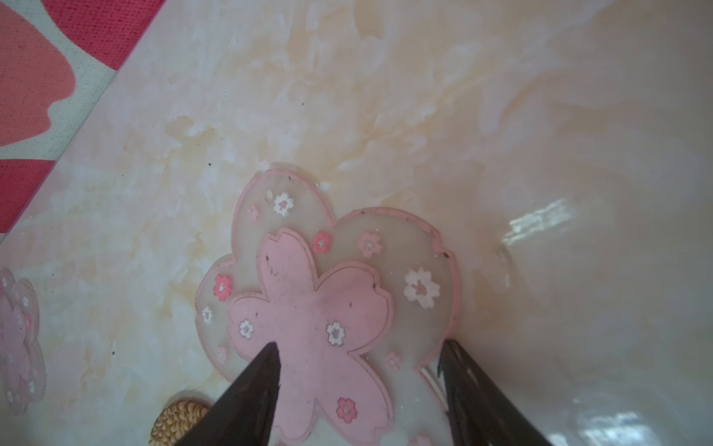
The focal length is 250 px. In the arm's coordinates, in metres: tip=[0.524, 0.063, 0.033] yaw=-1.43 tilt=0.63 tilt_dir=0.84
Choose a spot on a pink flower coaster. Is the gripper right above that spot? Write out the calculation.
Pink flower coaster: pixel (347, 288)
Going straight down, the gripper lands at: (373, 334)
Gap right in the image ≈ -0.013 m
Gap up in the image ≈ 0.018 m
Image right, in the arm's axes = (cos(yaw), sin(yaw)) = (cos(-1.43), sin(-1.43)) = (0.140, -0.990)
Image up, in the arm's axes = (-sin(yaw), cos(yaw)) = (0.990, 0.140)
Move = gap right · image right + gap up · image up = -0.013 · (0.140, -0.990) + 0.018 · (0.990, 0.140) = (0.016, 0.015) m
Target = tip + move = (0.524, 0.063) + (0.016, 0.015) = (0.540, 0.078) m
Length of the move = √(0.016² + 0.015²) = 0.022 m
Lined up (within 0.02 m)? 0.022 ≥ 0.02, so no
